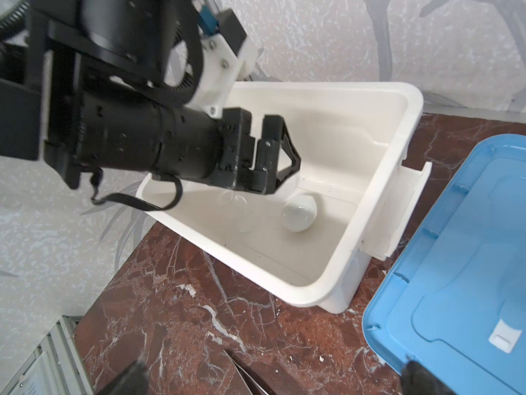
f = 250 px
Question: If you cut the photo in half but wanted to keep the part of the big white plastic bin @ 351,122, which half would you throw away, right or left?
Answer: left

Question: If a crop mistakenly cut the part of the big white plastic bin @ 351,122 out of the photo, which half was kept, left or right?
Answer: left

